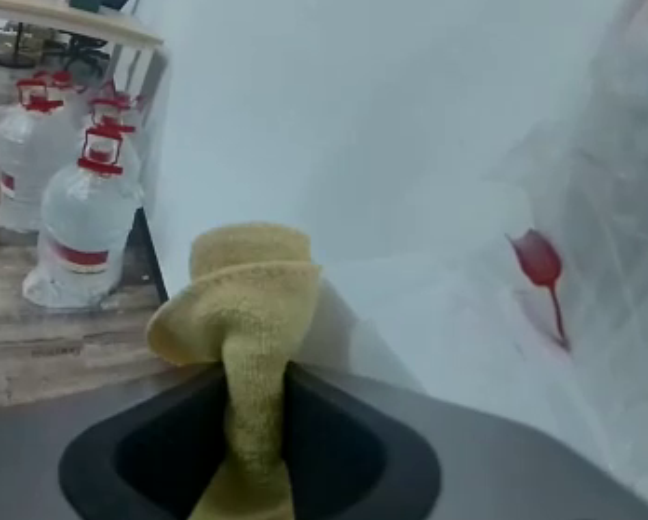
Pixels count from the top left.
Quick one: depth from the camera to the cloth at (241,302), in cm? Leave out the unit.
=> 9.6
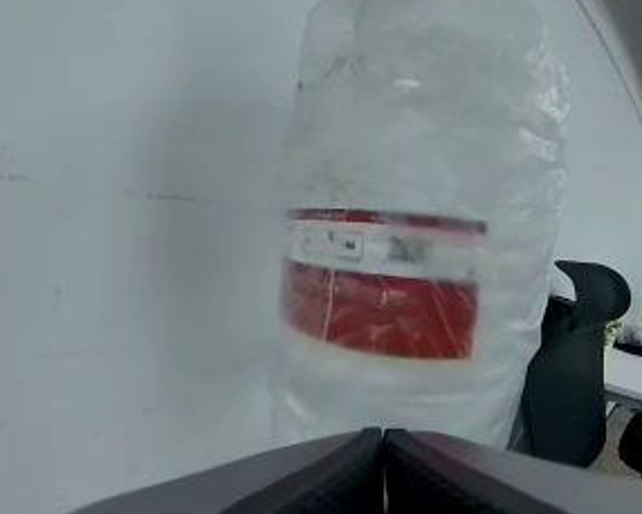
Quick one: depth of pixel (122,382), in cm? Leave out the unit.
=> 30.8
